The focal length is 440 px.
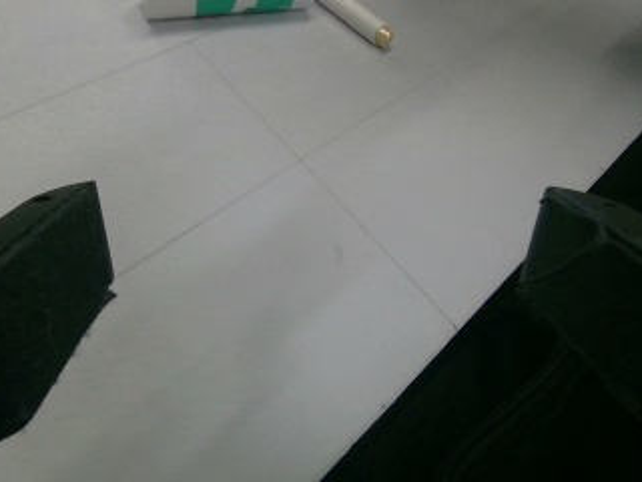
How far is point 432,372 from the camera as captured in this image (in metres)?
0.189

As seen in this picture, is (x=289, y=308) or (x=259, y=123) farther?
(x=259, y=123)

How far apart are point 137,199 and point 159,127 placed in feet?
0.134

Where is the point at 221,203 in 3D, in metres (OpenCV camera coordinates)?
(-0.045, -0.017, 0.193)

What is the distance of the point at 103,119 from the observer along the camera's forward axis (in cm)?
19.5

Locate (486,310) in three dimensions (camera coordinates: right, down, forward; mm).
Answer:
(77, 32, 210)

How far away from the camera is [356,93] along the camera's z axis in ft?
0.806

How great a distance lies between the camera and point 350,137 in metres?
0.230

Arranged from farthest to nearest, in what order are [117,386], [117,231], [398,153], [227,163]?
[398,153] → [227,163] → [117,231] → [117,386]

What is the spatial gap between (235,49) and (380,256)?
0.454 feet

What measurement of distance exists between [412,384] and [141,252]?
124 mm

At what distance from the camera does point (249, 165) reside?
0.676 feet

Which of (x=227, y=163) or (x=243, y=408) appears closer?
(x=243, y=408)

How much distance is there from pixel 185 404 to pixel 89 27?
0.639ft

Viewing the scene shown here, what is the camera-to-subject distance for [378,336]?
187mm

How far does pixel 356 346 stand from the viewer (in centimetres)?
18.3

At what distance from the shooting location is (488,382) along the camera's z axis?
0.197m
